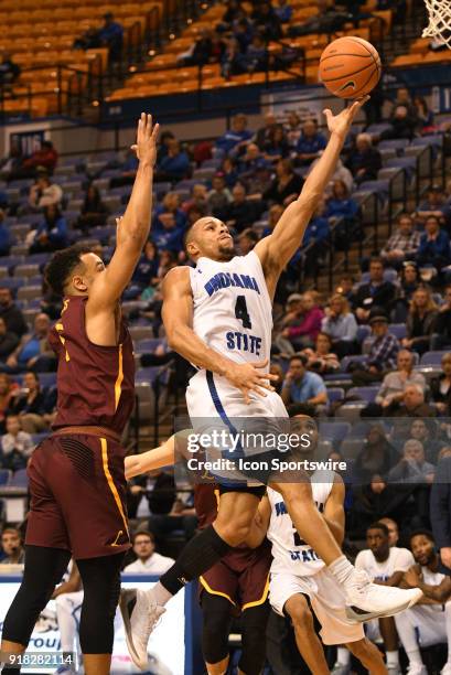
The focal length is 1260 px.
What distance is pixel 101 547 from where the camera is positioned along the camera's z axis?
5.77 meters

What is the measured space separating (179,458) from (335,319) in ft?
19.0

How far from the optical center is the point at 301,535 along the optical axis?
661 cm

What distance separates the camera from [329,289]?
16.8 metres

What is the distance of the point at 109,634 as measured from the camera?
577cm

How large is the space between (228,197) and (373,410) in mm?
6994

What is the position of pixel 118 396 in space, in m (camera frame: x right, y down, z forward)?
(-0.51, 0.28, 6.00)

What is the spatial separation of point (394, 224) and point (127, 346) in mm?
11833

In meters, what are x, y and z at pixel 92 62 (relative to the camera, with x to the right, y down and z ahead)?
(-2.67, -5.51, 25.34)

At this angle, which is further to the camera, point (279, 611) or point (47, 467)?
point (279, 611)

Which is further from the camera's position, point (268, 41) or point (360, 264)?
point (268, 41)

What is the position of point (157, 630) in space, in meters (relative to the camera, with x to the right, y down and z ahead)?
(-0.54, 2.31, 9.97)

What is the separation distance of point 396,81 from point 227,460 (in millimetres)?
15459

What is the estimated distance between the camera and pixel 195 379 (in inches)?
265

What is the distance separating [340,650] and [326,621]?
2106 mm

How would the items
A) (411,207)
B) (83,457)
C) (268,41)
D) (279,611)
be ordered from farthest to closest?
(268,41), (411,207), (279,611), (83,457)

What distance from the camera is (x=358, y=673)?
33.8 feet

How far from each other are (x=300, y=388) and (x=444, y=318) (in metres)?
1.72

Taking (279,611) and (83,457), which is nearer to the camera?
(83,457)

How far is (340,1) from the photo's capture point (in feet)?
72.8

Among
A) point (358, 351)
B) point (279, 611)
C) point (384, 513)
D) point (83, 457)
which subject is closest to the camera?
point (83, 457)

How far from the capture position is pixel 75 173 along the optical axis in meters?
22.9

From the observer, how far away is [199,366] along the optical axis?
21.5 ft
